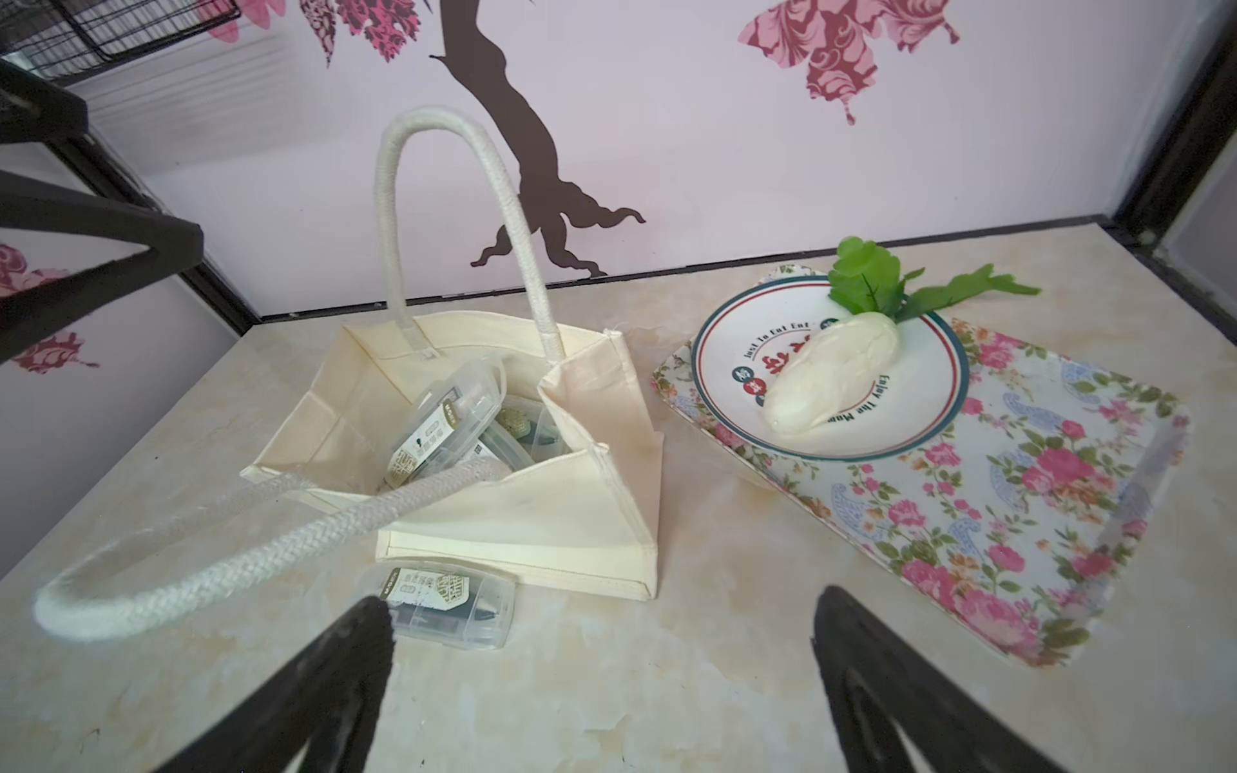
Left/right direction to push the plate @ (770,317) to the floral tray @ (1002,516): right.
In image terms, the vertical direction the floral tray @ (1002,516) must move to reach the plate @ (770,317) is up.
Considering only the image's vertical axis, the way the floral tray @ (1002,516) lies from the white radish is down.
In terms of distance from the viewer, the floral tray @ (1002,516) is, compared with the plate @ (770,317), closer.
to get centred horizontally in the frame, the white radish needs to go left.
